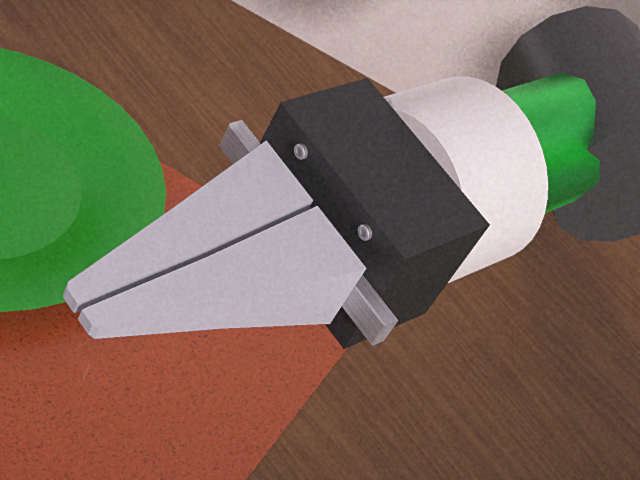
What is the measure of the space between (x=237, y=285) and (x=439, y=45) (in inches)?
17.97

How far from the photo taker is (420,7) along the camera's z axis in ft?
2.74

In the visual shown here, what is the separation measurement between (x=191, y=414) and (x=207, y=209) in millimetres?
243

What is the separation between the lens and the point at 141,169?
739 millimetres

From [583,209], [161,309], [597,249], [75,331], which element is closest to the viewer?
[161,309]

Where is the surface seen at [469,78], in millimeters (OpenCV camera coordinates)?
(51, -55, 488)

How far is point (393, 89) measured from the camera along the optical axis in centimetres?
87.4

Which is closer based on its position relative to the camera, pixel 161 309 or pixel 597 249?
pixel 161 309

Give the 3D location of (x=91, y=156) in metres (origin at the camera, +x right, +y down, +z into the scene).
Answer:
(-0.118, -0.043, 0.742)

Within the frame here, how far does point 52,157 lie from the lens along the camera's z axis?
29.10 inches

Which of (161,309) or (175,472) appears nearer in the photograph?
(161,309)

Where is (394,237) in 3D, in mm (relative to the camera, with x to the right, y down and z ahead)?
(22, -1, 428)

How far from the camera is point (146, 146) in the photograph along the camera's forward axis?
0.75m

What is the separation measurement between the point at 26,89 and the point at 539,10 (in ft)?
0.94

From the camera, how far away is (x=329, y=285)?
0.43 meters

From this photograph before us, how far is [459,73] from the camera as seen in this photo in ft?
2.78

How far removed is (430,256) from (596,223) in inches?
4.82

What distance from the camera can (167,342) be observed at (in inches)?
26.69

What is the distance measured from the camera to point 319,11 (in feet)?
2.85

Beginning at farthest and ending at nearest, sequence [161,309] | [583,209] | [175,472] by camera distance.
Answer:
[175,472] > [583,209] > [161,309]

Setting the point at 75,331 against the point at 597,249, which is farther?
the point at 597,249

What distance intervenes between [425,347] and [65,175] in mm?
204
